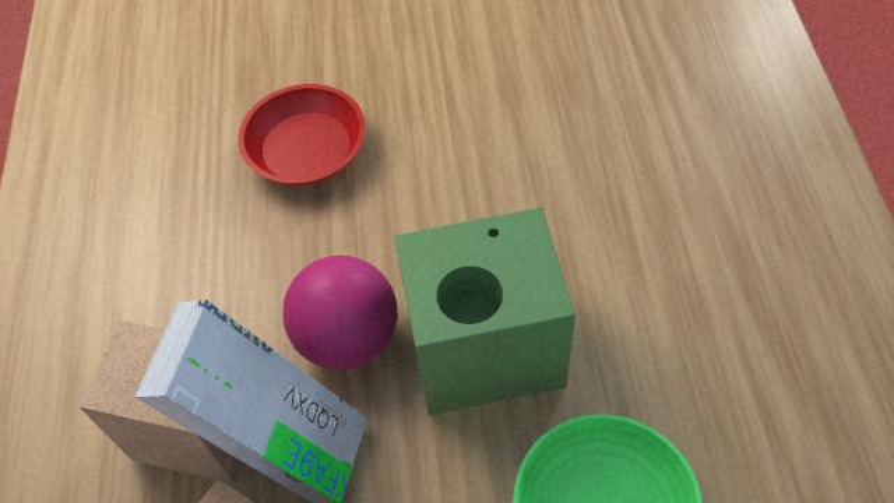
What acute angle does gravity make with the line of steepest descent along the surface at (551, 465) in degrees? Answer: 47 degrees
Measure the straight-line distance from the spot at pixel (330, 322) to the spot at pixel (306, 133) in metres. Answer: 0.164 m
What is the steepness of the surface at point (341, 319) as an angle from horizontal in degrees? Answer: 37 degrees
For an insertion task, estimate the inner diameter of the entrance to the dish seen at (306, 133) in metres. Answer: 0.068 m
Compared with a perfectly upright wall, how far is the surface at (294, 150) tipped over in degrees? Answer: 90 degrees
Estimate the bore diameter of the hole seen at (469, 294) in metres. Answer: 0.029 m
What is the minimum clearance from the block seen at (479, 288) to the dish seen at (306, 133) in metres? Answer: 0.092 m
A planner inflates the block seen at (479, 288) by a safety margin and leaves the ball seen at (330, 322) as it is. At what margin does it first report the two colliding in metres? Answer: 0.005 m
